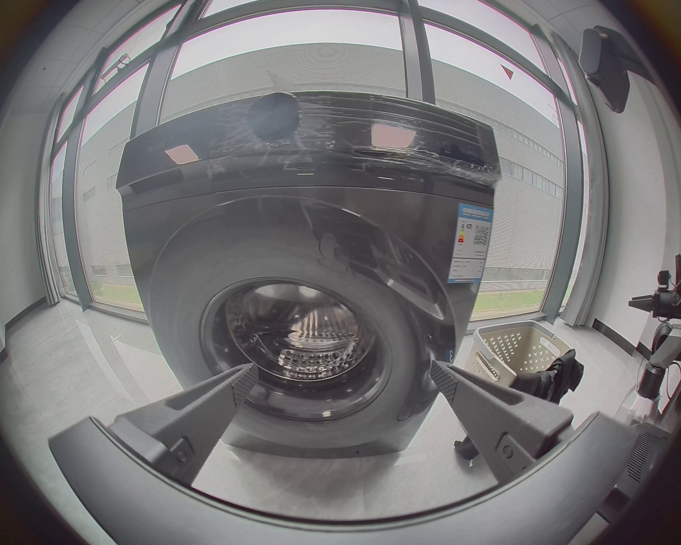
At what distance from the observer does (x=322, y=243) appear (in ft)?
0.571

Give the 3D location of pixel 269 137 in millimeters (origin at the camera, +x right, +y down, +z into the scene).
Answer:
(-75, -143, 162)

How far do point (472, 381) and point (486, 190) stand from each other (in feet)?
0.795

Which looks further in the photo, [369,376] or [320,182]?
[369,376]

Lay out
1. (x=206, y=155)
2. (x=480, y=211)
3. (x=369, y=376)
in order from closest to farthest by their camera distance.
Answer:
1. (x=206, y=155)
2. (x=480, y=211)
3. (x=369, y=376)

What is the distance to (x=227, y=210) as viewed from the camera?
160mm

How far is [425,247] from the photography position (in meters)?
0.214

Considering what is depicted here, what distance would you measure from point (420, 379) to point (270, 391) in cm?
29.2

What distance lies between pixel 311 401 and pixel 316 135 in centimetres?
44.1

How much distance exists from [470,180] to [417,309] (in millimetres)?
174

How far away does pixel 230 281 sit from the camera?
0.199 metres

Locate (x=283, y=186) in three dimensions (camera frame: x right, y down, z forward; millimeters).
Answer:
(-61, -93, 184)

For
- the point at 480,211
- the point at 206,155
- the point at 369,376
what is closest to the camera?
the point at 206,155

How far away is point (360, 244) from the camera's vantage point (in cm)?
17.2

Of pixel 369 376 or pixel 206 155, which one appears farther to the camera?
pixel 369 376

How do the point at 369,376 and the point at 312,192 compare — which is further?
the point at 369,376

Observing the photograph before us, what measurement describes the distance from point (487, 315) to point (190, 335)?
4.945 feet

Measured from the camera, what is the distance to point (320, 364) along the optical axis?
0.361 metres

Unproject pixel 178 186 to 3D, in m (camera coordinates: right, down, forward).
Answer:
(-0.206, -0.109, 0.174)

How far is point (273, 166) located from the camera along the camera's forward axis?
0.570ft

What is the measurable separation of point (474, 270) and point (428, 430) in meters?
0.627

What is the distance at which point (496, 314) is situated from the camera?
3.460 feet

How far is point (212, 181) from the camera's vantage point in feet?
0.577
